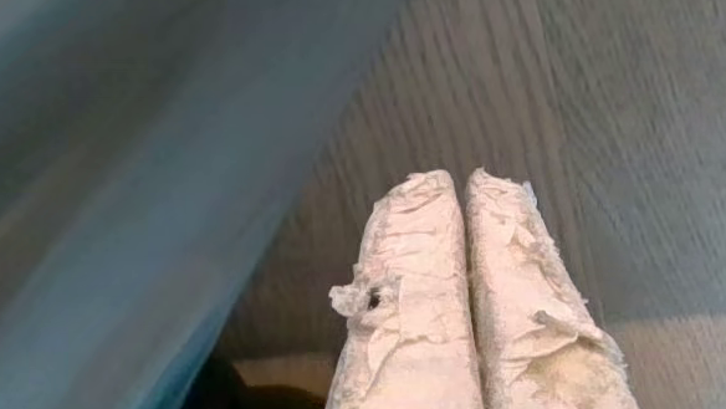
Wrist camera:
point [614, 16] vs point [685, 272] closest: point [614, 16]
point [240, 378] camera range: 57 centimeters
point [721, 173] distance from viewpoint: 40 centimeters
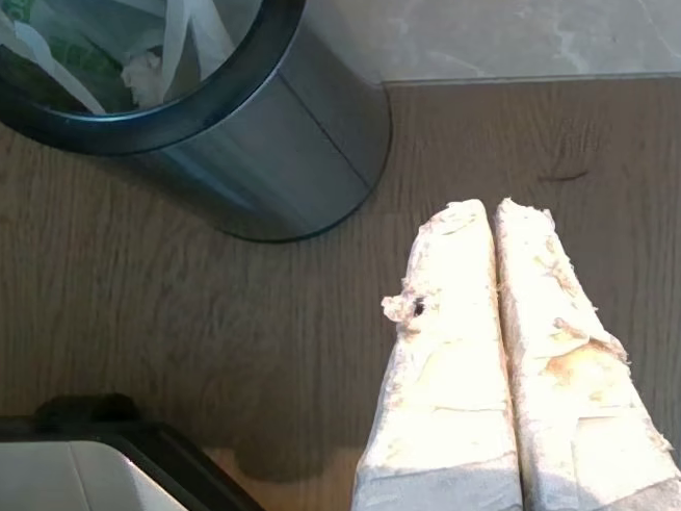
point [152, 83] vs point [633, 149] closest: point [152, 83]
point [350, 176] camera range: 58 centimeters
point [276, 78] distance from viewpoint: 36 centimeters
